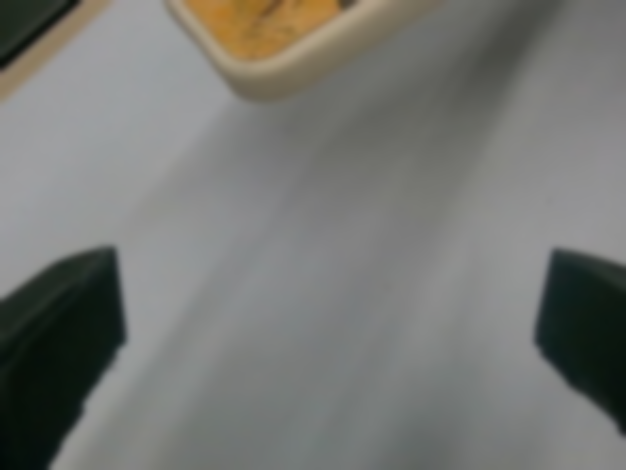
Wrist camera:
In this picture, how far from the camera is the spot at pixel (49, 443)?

Depth: 64 millimetres.

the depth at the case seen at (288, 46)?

Its depth is about 108 millimetres.

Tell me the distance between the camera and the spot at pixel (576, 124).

The depth is 194 millimetres.

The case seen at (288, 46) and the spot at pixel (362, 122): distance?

My estimate is 119 millimetres.

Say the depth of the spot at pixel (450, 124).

Depth: 209 millimetres.

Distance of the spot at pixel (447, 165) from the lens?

It's 197 millimetres away.

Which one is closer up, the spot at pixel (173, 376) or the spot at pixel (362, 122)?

Closer: the spot at pixel (173, 376)

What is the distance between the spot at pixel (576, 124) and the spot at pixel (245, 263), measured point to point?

Approximately 160 millimetres.

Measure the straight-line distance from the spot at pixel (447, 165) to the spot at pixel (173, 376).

They're about 151 millimetres apart.

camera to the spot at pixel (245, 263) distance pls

About 192 millimetres.

